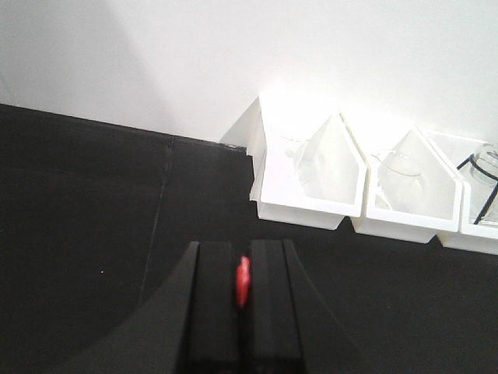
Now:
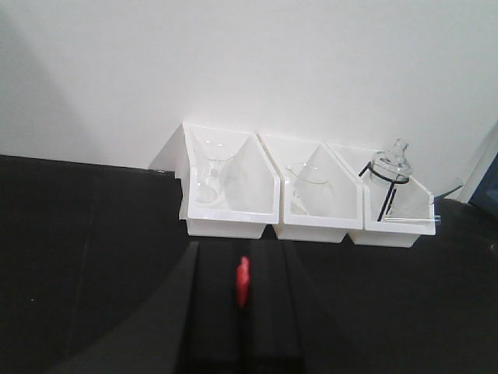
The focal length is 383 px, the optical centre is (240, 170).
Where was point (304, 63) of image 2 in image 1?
[405, 34]
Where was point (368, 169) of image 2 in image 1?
[469, 162]
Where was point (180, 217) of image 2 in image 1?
[251, 198]
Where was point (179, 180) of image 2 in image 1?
[250, 157]
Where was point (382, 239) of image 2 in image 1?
[477, 245]
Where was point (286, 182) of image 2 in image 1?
[372, 171]
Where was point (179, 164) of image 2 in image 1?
[252, 140]
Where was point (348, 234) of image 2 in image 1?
[437, 235]
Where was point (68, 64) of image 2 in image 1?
[147, 27]
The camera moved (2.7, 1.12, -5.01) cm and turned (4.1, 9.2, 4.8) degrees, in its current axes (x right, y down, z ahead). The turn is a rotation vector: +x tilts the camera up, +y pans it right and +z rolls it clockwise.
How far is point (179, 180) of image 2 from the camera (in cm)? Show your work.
Same point in image 1: (250, 157)
Lens distortion: small
Without the rotation = (250, 157) rotated by (-4.1, -9.2, -4.8) degrees = (188, 186)
Disparity in x = 188 - 179 = 9 px, too small to triangulate
Estimated depth ≈ 78.1 cm
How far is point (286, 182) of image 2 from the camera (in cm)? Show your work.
Same point in image 1: (372, 171)
Lens distortion: small
Without the rotation = (372, 171) rotated by (-4.1, -9.2, -4.8) degrees = (307, 190)
Disparity in x = 307 - 286 = 21 px
Pixels from centre = 307 - 240 = 67 px
Depth = (focal length × move right - pixels from centre × move ahead) / disparity = (383 × 2.7 - 67 × (-5.01)) / 21 = (1034.1 - (-335.67)) / 21 = 1369.77 / 21 = 65.2 cm
